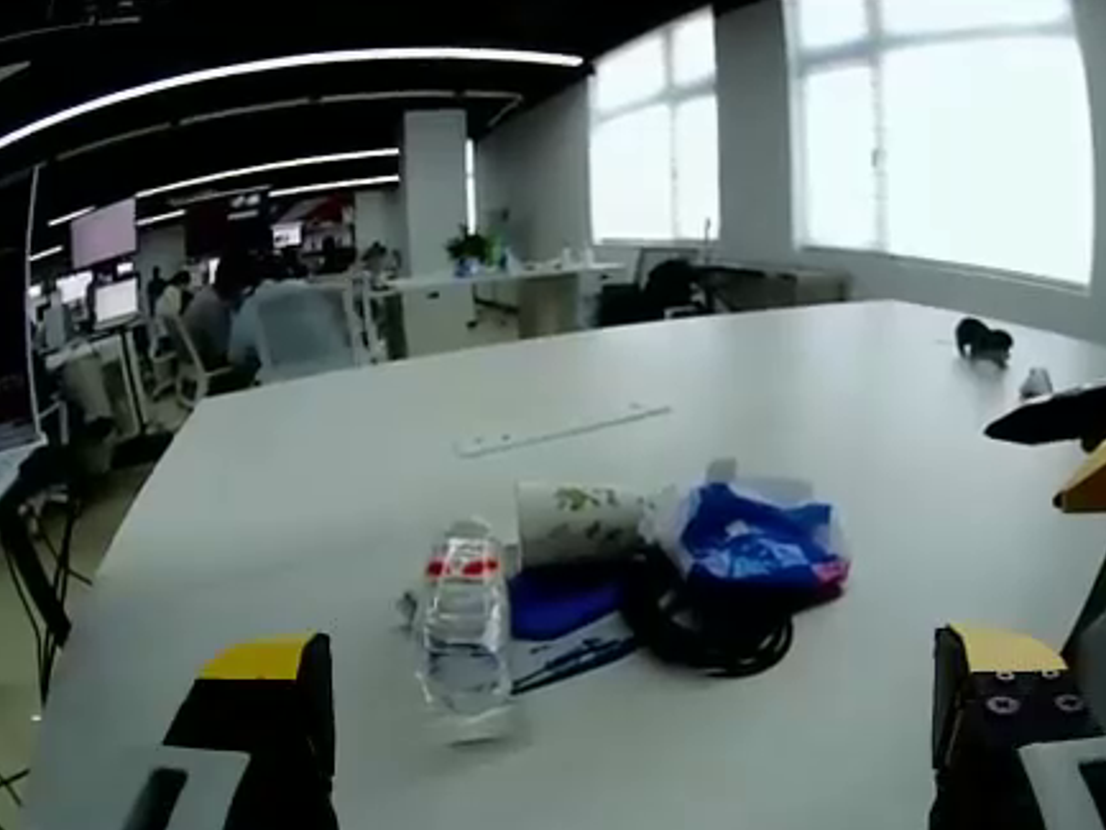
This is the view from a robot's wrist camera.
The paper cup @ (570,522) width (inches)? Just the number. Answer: 2.0
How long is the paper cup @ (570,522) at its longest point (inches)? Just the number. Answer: 3.2
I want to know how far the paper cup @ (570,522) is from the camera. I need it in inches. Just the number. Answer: 14.0
